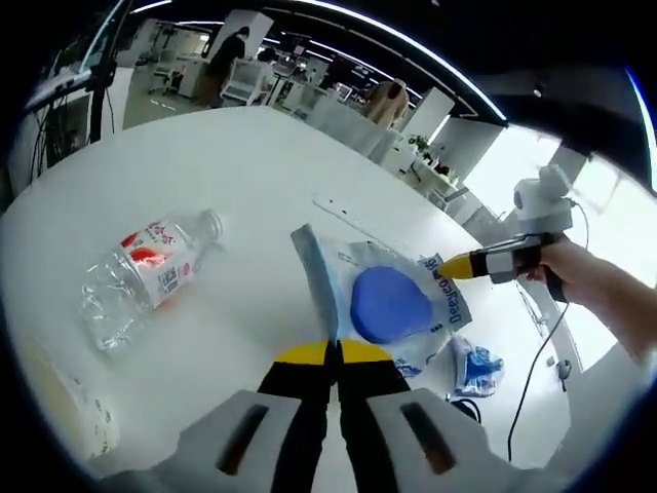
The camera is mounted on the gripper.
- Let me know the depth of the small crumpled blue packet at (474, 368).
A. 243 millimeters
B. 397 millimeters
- A.
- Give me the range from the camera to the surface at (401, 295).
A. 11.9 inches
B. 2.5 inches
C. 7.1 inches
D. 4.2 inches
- C.
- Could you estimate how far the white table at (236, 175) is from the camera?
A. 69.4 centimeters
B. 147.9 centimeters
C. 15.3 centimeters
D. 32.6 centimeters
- D.
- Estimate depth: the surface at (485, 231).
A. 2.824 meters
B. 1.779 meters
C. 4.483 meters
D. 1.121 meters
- B.
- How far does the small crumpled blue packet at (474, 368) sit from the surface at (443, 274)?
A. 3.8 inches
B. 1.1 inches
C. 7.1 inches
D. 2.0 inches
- C.
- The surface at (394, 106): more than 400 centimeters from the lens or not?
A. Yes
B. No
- B.
